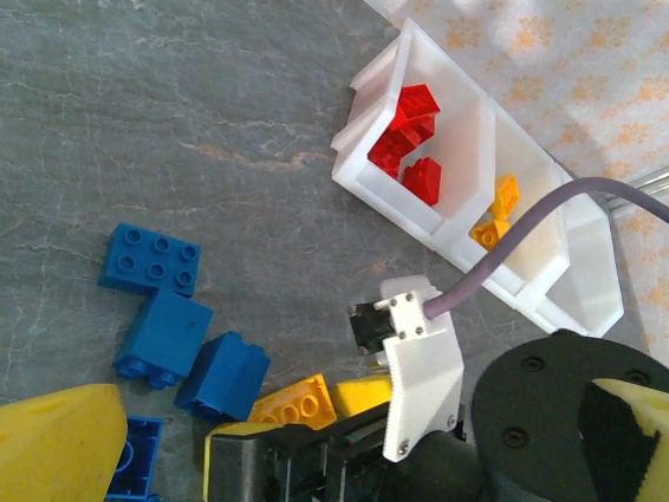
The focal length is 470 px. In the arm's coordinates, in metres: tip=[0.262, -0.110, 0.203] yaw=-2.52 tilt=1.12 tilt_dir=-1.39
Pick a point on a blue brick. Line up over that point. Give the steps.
Blue brick: at (163, 339)
Spot straight below the gripper: (91, 451)
Error right in the picture ≈ 0.014 m
Error up in the picture ≈ 0.052 m
Picture right, in the arm's axes = (cos(yaw), sin(yaw)) = (cos(-2.52), sin(-2.52)) = (-0.813, -0.582)
Picture up, in the arm's axes = (-sin(yaw), cos(yaw)) = (0.582, -0.813)
Move = error right × picture right + error up × picture up = 0.014 × (-0.813, -0.582) + 0.052 × (0.582, -0.813) = (0.019, -0.050) m
Target = tip + move = (0.262, -0.110) + (0.019, -0.050) = (0.281, -0.160) m
Length of the move = √(0.019² + (-0.050)²) = 0.053 m
Lined up before the move (within 0.02 m)? 0.053 ≥ 0.02, so no
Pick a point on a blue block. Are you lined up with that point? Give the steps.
Blue block: at (144, 261)
Spot straight below the gripper: (91, 451)
Error right in the picture ≈ 0.000 m
Error up in the picture ≈ 0.095 m
Picture right, in the arm's axes = (cos(yaw), sin(yaw)) = (cos(-2.52), sin(-2.52)) = (-0.813, -0.582)
Picture up, in the arm's axes = (-sin(yaw), cos(yaw)) = (0.582, -0.813)
Move = error right × picture right + error up × picture up = 0.000 × (-0.813, -0.582) + 0.095 × (0.582, -0.813) = (0.055, -0.077) m
Target = tip + move = (0.262, -0.110) + (0.055, -0.077) = (0.317, -0.187) m
Length of the move = √(0.055² + (-0.077)²) = 0.095 m
Lined up (within 0.02 m)? 0.095 ≥ 0.02, so no
